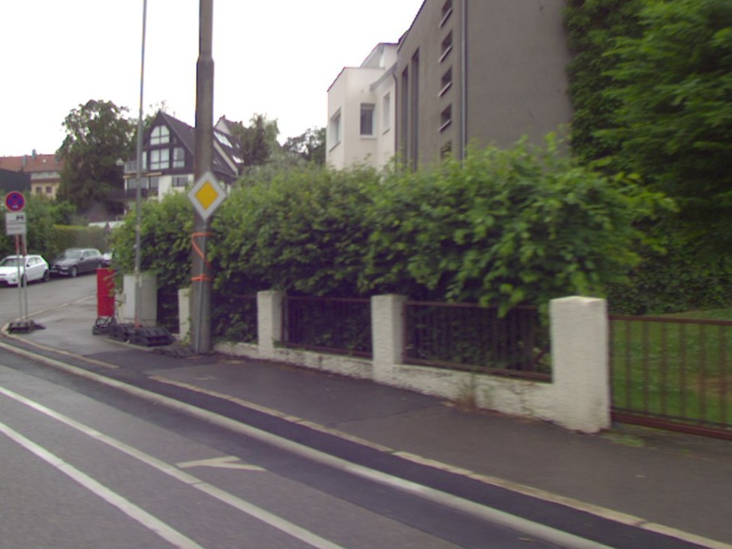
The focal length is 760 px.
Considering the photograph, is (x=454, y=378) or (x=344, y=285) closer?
(x=454, y=378)

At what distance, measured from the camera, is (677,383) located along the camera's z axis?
10.5 meters

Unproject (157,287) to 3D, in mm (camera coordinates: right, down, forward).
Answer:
(-3789, 223, 13445)

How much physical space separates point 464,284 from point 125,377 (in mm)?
4434

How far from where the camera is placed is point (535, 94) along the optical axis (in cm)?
1712

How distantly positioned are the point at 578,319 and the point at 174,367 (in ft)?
18.2

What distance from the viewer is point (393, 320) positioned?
9028 mm

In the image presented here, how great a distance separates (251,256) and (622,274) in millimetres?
5417

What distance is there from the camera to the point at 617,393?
7.46 meters

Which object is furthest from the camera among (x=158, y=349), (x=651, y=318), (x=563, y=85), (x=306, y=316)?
(x=563, y=85)

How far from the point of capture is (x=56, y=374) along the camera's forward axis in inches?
401

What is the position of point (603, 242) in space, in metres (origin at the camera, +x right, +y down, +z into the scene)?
(2.28, -0.31, 8.00)

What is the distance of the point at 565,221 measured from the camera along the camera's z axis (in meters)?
7.87

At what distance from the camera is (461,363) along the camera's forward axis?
8.95 m

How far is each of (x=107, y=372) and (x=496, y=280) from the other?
5343 mm

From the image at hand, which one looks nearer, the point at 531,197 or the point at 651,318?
the point at 651,318

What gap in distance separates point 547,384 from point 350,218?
3.36 meters

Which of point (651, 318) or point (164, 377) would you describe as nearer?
point (651, 318)

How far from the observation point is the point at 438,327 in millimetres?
9167

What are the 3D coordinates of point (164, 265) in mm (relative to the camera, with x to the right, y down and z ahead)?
(-3589, -142, 13198)

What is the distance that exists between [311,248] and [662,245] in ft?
13.2

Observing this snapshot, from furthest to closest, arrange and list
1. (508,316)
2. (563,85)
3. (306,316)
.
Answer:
(563,85)
(306,316)
(508,316)

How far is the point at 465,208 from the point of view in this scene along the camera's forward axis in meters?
8.53
